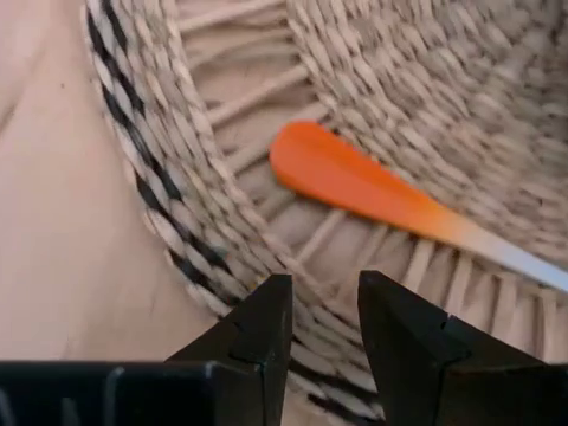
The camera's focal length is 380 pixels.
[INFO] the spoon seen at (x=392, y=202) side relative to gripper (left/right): right
